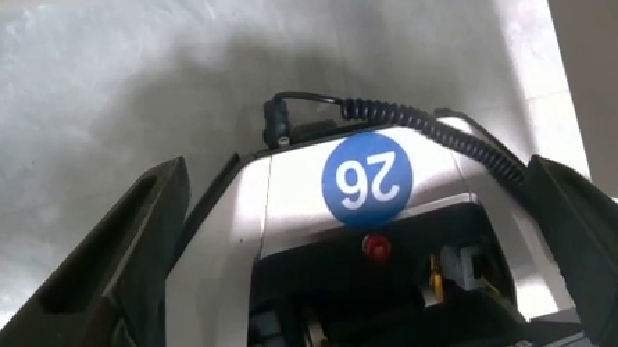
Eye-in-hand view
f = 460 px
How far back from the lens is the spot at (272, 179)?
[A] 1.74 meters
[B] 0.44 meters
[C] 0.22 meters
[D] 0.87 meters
B
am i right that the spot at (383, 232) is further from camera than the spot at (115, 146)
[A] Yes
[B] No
B
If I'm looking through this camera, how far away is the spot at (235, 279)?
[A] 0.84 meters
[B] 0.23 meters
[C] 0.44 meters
C
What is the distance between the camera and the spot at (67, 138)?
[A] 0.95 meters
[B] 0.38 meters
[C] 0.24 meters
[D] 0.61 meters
D
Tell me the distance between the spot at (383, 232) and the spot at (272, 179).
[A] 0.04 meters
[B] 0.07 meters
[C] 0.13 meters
C
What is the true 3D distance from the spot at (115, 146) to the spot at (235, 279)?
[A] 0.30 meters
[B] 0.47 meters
A
